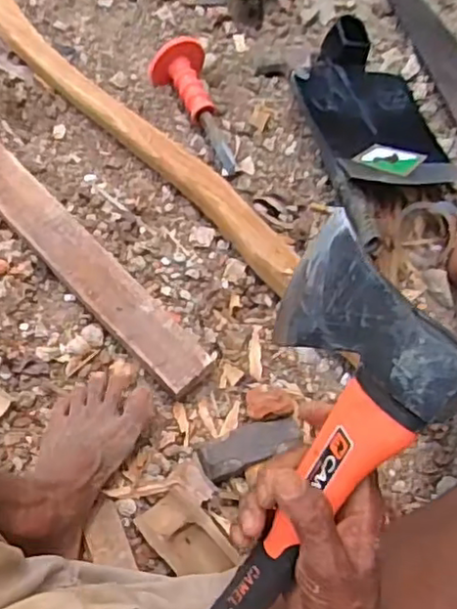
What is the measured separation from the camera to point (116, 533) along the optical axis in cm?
62.0

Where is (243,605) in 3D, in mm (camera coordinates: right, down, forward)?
(11, 208, 408)

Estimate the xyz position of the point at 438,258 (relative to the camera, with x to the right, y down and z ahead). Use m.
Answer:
(0.247, -0.042, 0.806)

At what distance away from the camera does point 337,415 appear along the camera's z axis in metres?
0.375

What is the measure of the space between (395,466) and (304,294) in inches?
15.47

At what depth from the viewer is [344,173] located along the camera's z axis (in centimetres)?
81.6

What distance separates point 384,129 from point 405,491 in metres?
0.455

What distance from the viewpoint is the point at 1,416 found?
66.7 cm

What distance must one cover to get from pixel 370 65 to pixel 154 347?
0.515m

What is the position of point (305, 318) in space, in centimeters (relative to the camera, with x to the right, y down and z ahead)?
(4.7, 1.3, 40.6)

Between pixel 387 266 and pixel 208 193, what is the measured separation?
0.755ft

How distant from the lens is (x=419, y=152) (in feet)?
2.818

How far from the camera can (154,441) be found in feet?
2.291

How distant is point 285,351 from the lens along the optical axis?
0.772 m

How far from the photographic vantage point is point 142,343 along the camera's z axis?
706mm

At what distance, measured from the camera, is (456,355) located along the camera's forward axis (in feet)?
1.068
